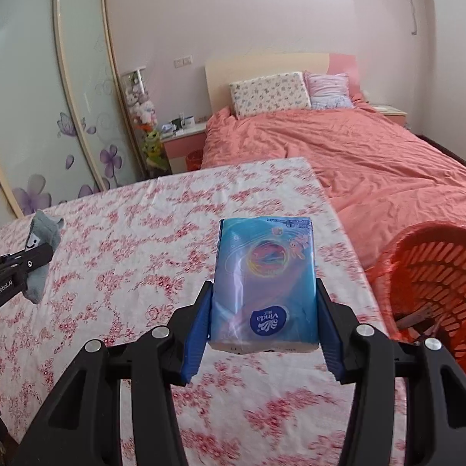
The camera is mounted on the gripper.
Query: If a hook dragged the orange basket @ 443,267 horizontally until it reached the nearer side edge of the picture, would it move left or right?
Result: Right.
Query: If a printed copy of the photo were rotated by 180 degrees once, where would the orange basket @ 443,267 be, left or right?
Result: Left.
